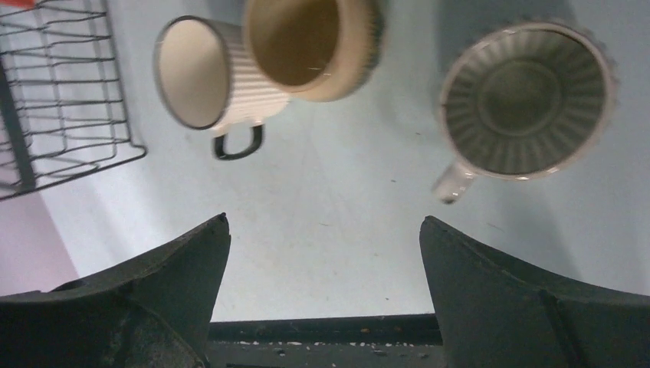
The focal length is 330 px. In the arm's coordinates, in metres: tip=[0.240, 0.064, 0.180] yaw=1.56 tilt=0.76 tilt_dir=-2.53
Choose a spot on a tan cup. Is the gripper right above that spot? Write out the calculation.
Tan cup: at (312, 38)
Going straight down, the gripper lands at: (420, 153)
Error right in the image ≈ -0.103 m
Error up in the image ≈ 0.099 m
Image right, in the arm's axes = (cos(yaw), sin(yaw)) = (cos(1.56), sin(1.56)) = (0.011, 1.000)
Image up, in the arm's axes = (-sin(yaw), cos(yaw)) = (-1.000, 0.011)
Move = error right * image right + error up * image up = -0.103 * (0.011, 1.000) + 0.099 * (-1.000, 0.011) = (-0.100, -0.102) m
Target = tip + move = (0.240, 0.064) + (-0.100, -0.102) = (0.140, -0.038) m
Length of the move = sqrt((-0.100)^2 + (-0.102)^2) = 0.143 m
Lined up (within 0.02 m)? 0.143 >= 0.02, so no
